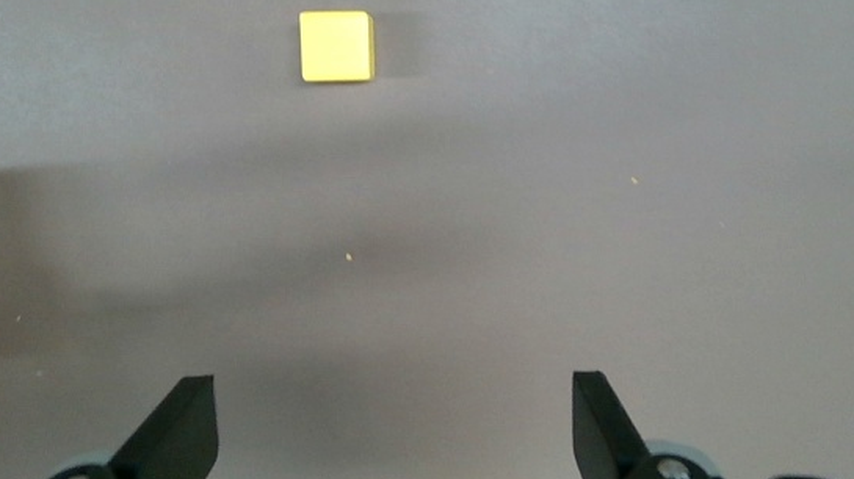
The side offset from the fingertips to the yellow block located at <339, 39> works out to 5.6 centimetres left.
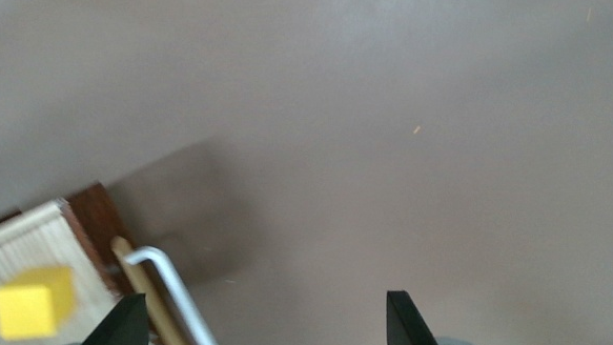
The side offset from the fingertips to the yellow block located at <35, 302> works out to 22.9 centimetres left.
